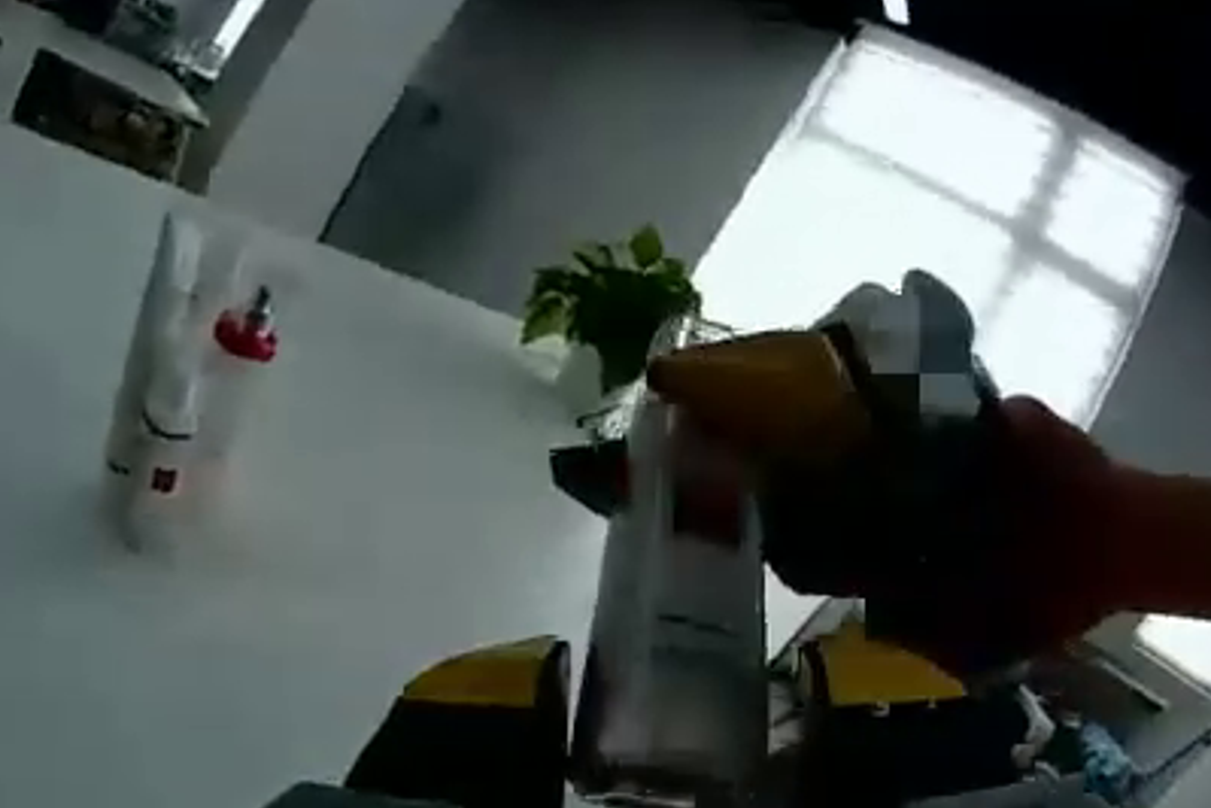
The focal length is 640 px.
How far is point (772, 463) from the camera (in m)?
0.137
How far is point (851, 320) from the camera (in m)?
0.245
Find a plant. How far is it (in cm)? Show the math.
Pixel: (602, 305)
Opposite edges: (571, 343), (660, 239)
Size in the image = sqrt((660 - 571)^2 + (343 - 239)^2) = 137 px
Real size ≈ 27.9 cm
Distance from the camera = focal length * real size / size in the image = 640 * 27.9 / 137 = 130.3 cm
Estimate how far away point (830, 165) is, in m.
2.696
